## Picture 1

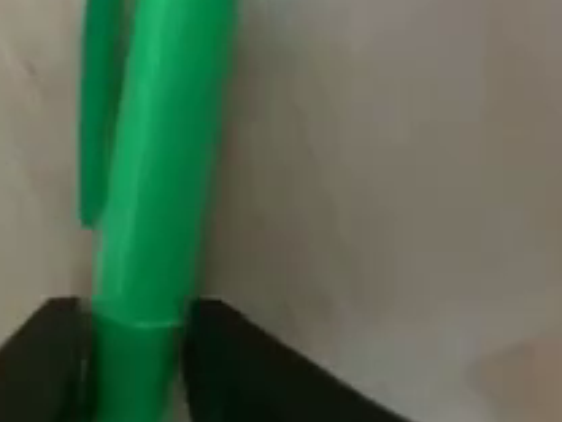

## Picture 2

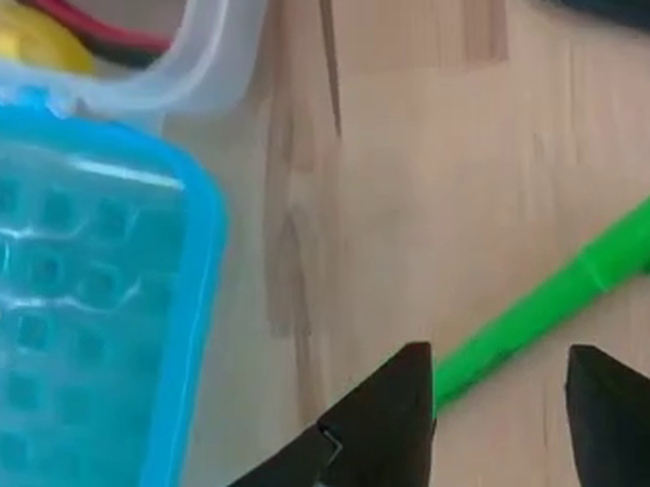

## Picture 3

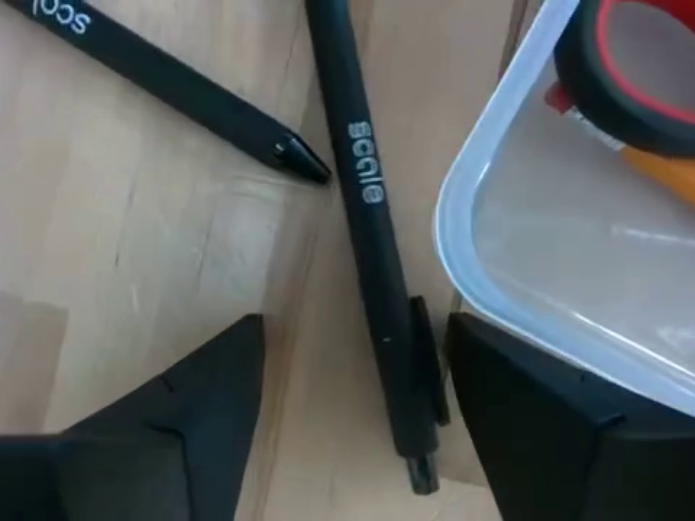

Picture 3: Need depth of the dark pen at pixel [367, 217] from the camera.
0.098 m

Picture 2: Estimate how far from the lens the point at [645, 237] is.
0.134 m

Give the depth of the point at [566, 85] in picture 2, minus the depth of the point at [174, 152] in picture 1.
0.057 m

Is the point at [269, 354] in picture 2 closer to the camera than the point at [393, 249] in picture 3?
nope

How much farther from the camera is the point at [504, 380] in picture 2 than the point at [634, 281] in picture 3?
0.045 m

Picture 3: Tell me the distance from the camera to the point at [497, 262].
0.104 m

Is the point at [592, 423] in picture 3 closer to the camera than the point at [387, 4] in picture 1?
yep

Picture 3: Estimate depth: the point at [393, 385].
0.099 m

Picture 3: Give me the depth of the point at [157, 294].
0.099 m

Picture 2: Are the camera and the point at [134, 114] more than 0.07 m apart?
yep

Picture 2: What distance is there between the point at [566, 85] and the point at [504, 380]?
0.074 m

